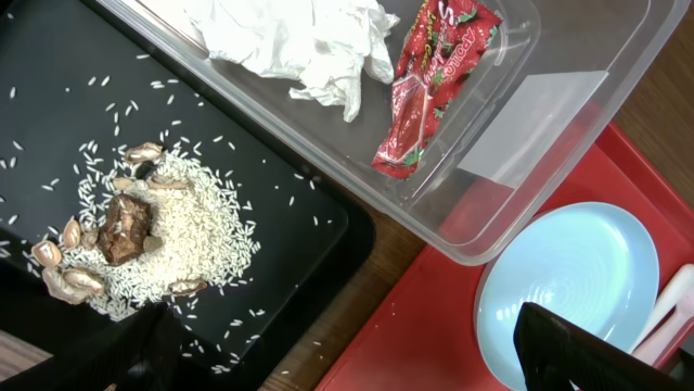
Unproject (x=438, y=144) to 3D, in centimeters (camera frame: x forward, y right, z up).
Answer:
(27.0, 7.2, 3.8)

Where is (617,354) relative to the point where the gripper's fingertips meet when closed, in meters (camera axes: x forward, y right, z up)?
(-0.031, 0.051, 0.004)

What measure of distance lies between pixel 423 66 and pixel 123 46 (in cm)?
19.5

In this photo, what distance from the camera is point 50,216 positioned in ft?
0.766

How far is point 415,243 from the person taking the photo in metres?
0.289

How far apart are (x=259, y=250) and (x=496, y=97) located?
8.40 inches

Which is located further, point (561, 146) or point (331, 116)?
point (331, 116)

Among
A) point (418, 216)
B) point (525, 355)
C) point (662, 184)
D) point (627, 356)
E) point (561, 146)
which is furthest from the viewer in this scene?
point (662, 184)

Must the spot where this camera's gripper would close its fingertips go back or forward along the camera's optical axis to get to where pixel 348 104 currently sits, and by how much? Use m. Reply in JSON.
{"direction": "forward", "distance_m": 0.125}

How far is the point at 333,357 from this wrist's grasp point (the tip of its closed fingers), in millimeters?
227

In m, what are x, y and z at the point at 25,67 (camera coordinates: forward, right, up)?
(0.215, -0.196, 0.078)

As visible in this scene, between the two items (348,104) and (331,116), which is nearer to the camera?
(348,104)

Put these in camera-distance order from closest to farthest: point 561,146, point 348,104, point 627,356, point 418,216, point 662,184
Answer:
point 627,356 < point 561,146 < point 348,104 < point 418,216 < point 662,184

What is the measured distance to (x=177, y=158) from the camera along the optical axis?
0.785ft

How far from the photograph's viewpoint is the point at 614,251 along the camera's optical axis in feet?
1.066

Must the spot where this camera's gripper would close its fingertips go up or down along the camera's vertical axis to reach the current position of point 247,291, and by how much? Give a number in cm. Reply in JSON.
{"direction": "down", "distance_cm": 4.0}

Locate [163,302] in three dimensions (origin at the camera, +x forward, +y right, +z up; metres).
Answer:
(0.258, -0.133, -0.079)

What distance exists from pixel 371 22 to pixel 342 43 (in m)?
0.022

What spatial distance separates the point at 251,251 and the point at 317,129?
0.335ft

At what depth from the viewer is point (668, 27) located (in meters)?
0.111

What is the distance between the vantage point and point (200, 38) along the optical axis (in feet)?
0.676

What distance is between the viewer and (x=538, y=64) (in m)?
0.244

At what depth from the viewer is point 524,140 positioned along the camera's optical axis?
207mm

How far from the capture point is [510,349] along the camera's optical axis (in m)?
0.325

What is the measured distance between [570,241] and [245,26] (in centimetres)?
31.5

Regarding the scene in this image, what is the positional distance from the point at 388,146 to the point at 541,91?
0.333 ft

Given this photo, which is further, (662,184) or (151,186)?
(662,184)
